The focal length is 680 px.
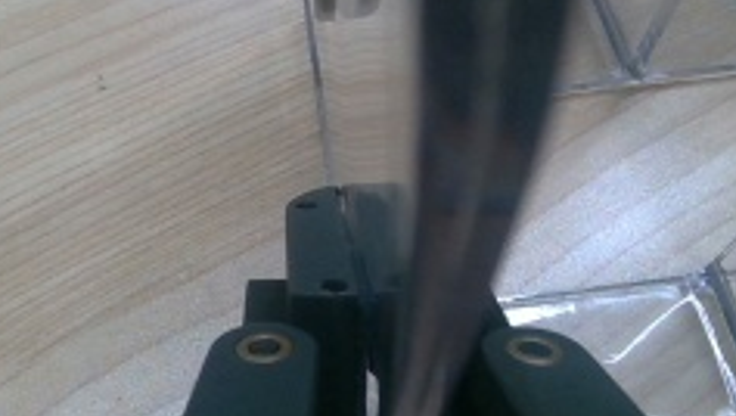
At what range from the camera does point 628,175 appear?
0.171m

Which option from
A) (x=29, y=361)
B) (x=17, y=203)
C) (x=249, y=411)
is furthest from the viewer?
(x=17, y=203)

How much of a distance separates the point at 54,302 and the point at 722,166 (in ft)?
0.542

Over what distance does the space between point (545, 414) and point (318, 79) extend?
13.5 cm

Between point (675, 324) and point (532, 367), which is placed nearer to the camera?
point (532, 367)

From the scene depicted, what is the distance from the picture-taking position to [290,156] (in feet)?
0.572

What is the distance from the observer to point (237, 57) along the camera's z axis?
19.1 cm

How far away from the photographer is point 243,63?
0.190 metres

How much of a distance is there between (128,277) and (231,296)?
26mm

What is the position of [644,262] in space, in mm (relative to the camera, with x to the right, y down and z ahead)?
(63, 13, 160)

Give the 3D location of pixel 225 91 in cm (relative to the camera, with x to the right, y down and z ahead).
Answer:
(-3.9, -3.2, 18.5)

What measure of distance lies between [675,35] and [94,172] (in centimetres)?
16.1

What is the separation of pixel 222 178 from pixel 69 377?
2.38 inches

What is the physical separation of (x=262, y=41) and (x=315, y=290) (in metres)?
0.124

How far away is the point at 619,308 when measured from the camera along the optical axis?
0.505 feet

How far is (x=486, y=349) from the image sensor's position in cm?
7.9

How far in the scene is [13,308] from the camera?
153mm

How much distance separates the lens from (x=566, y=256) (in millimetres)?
160

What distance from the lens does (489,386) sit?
75 millimetres

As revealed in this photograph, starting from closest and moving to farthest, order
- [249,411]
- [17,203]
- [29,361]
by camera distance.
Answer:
[249,411] < [29,361] < [17,203]

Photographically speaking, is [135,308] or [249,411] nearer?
[249,411]

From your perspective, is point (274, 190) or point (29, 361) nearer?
point (29, 361)

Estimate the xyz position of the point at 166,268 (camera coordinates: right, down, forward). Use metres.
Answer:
(-0.049, 0.015, 0.158)
